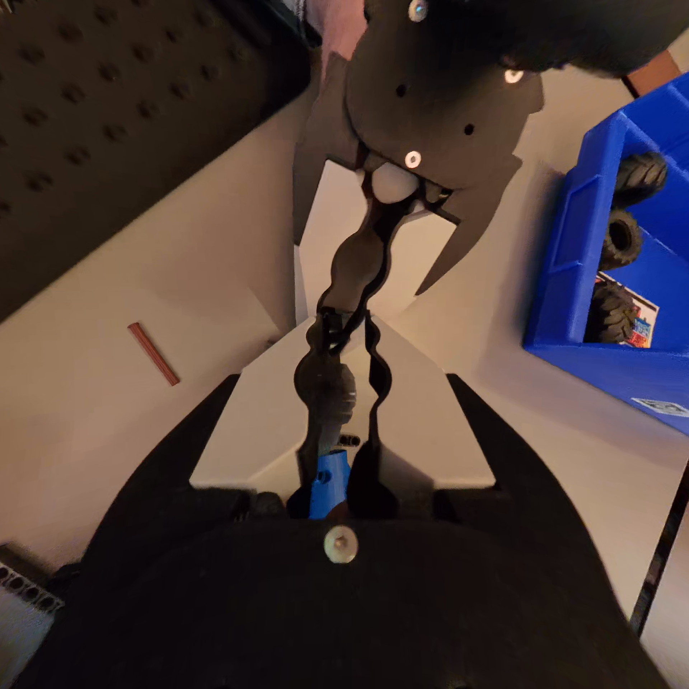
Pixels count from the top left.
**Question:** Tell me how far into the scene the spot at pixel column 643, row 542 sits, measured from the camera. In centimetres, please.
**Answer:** Its depth is about 27.1 centimetres.

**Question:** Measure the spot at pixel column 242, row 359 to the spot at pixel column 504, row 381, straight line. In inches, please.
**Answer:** Best guess: 8.1 inches.

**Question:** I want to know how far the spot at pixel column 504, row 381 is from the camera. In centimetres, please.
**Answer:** Close to 23.9 centimetres.

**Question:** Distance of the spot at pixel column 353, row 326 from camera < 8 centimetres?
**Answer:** No.

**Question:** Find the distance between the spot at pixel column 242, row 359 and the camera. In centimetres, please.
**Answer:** Roughly 17.9 centimetres from the viewpoint.

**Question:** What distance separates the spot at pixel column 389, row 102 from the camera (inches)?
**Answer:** 4.4 inches.

